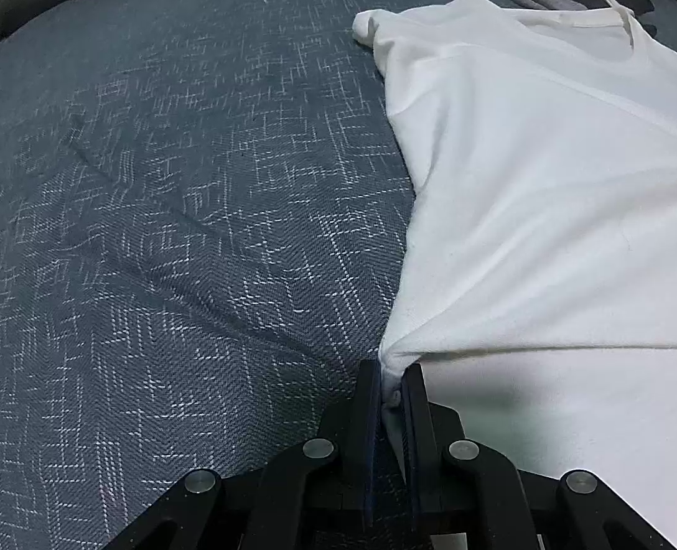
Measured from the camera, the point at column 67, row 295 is 0.135 metres away.
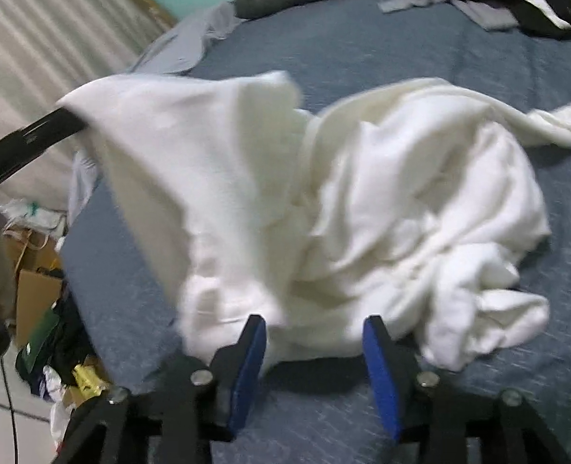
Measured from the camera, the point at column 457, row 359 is 0.150 metres away.
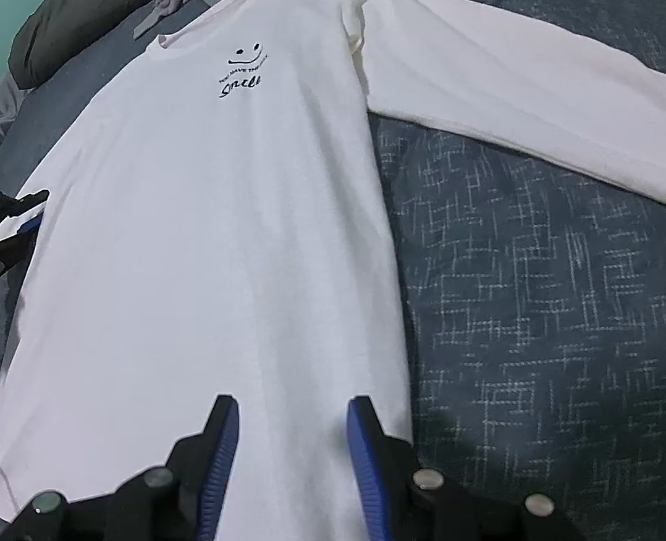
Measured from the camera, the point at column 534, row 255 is 0.161 metres away.
